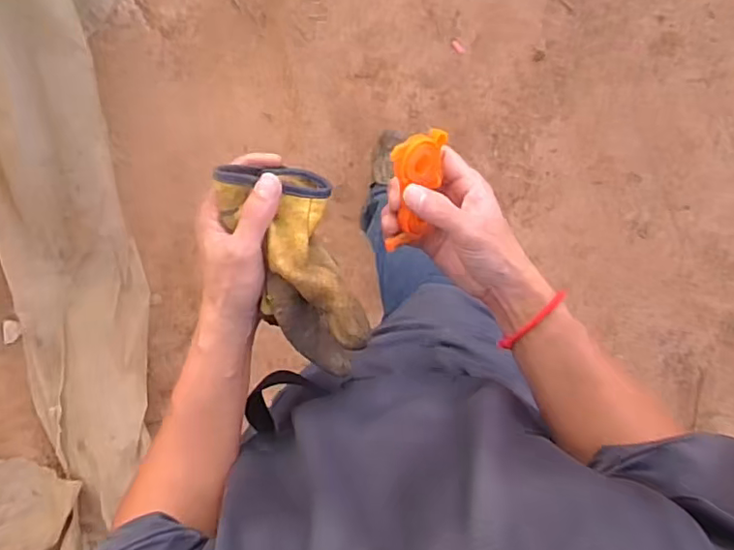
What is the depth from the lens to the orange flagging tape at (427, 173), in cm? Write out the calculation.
Opposite edges: (421, 132), (405, 244)
Physical size across the view ≈ 8.3 cm
Size in pixels = √((421 − 405)² + (244 − 132)²) = 113 px
Focal length ≈ 590 px
Depth = focal length × physical size / size in pixels = 590 × 8.3 / 113 = 43.3 cm
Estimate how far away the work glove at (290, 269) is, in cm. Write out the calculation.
Opposite edges: (276, 165), (333, 374)
Physical size across the view ≈ 16.0 cm
Size in pixels = √((333 − 276)² + (374 − 165)²) = 217 px
Depth = focal length × physical size / size in pixels = 590 × 16.0 / 217 = 43.5 cm
